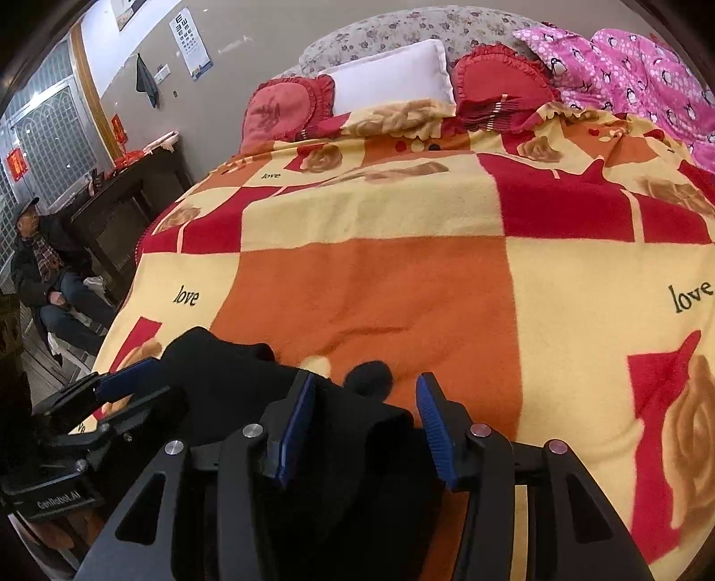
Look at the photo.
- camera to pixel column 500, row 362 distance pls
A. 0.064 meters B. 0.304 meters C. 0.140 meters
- C
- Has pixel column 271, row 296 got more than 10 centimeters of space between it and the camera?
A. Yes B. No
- A
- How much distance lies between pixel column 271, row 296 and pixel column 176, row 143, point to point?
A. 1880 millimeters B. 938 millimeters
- A
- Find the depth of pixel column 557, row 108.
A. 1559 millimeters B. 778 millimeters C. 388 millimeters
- C
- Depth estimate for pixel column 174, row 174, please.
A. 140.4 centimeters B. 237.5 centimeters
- A
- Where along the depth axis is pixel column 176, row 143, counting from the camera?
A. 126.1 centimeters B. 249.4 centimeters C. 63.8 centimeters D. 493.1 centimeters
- A
